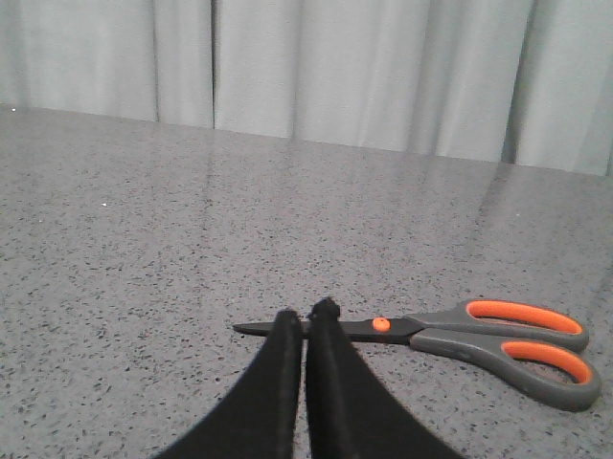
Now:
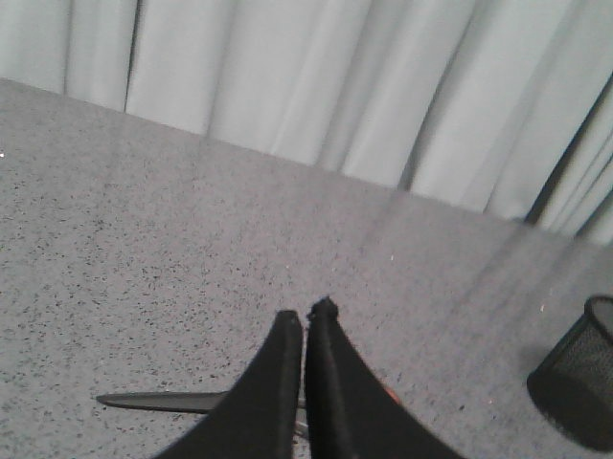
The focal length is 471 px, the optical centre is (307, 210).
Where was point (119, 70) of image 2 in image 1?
[204, 87]
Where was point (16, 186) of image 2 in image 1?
[127, 181]
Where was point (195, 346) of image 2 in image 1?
[327, 288]
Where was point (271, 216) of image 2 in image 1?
[374, 189]
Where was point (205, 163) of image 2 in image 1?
[297, 156]
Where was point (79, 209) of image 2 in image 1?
[186, 193]
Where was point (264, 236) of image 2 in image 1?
[372, 203]
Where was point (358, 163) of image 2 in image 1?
[452, 145]
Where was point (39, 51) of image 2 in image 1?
[133, 82]
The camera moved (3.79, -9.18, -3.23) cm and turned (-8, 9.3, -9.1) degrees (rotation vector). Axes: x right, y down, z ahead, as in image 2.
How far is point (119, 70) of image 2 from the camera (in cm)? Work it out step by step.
Match in image 1: (204, 87)
Lens distortion: small
Without the rotation = (204, 87) rotated by (8, -9.3, 9.1) degrees = (142, -17)
Parallax in y = -17 - 70 = -87 px
Pixels from centre = -17 - 210 = -227 px
Depth = (focal length * move down - pixels from centre * move ahead) / parallax = (471 * (-9.18) - (-227) * (-3.23)) / (-87) = (-4323.78 - 733.21) / (-87) = -5056.99 / (-87) = 58.1 cm
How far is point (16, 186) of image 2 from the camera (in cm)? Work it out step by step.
Match in image 1: (127, 181)
Lens distortion: small
Without the rotation = (127, 181) rotated by (8, -9.3, 9.1) degrees = (41, 71)
Parallax in y = 71 - 186 = -115 px
Pixels from centre = 71 - 210 = -139 px
Depth = (focal length * move down - pixels from centre * move ahead) / parallax = (471 * (-9.18) - (-139) * (-3.23)) / (-115) = (-4323.78 - 448.97) / (-115) = -4772.75 / (-115) = 41.5 cm
